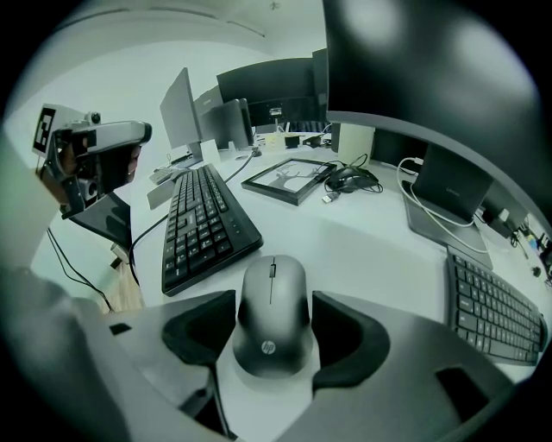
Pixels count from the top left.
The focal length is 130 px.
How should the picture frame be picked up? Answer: Grip it by its edge, gently.
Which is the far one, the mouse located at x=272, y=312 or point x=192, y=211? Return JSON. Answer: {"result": "point x=192, y=211"}
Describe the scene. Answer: A wrist or hand-held camera looks over a white desk in an office, with an HP mouse between the gripper's jaws. Black keyboards lie to the left and right, with a picture frame and a tangle of black cable behind the mouse. Several monitors stand around the desk, and another gripper-like device is visible on the left.
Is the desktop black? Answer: No, it's white.
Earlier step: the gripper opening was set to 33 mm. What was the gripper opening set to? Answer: 33 mm
